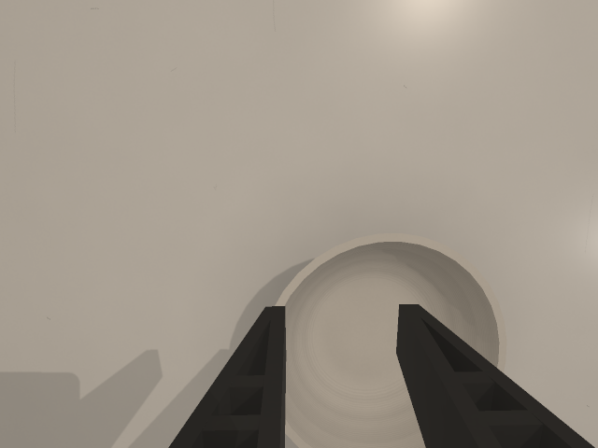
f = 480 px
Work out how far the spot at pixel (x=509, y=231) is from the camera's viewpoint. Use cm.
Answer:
20.3
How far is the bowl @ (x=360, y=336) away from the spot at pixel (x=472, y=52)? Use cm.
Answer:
12.4
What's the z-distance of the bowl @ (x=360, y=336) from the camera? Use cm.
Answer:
19.7
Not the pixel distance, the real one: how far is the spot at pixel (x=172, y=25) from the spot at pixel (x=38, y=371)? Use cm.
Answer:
14.3
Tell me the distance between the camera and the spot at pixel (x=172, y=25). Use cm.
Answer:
17.8
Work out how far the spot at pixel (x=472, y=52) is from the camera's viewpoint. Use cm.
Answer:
19.2
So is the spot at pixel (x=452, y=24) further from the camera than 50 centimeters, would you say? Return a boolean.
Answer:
false
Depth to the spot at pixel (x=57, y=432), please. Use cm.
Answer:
19.2
